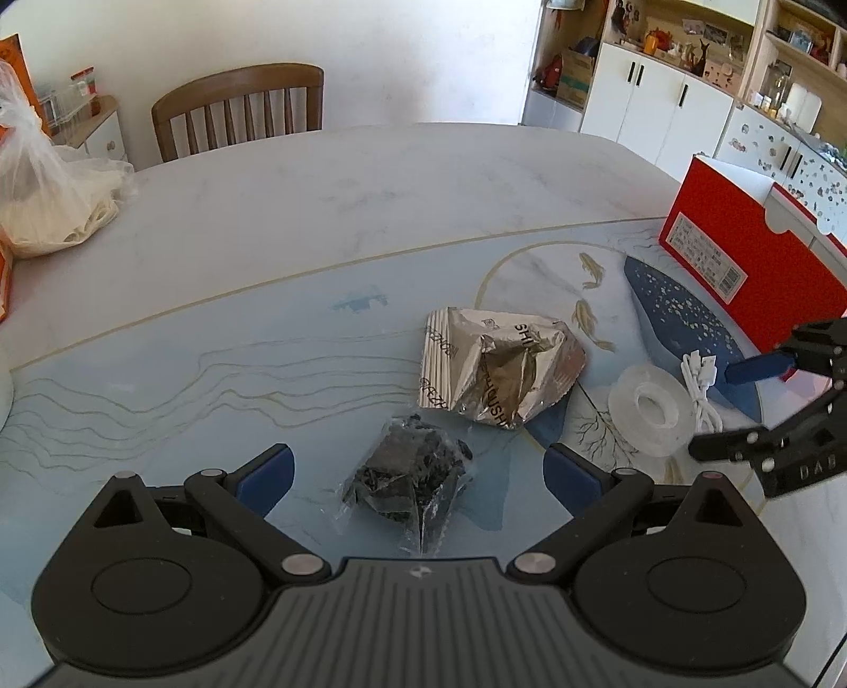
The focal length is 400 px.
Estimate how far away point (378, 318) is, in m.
0.244
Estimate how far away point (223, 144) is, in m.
0.832
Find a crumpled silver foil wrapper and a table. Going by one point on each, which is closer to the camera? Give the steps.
Crumpled silver foil wrapper: pixel (498, 371), depth ≈ 18.6 cm
Table: pixel (318, 212), depth ≈ 31.8 cm
Compare the depths: 18.6 < 31.8
Answer: crumpled silver foil wrapper
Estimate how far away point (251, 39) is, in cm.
65.3
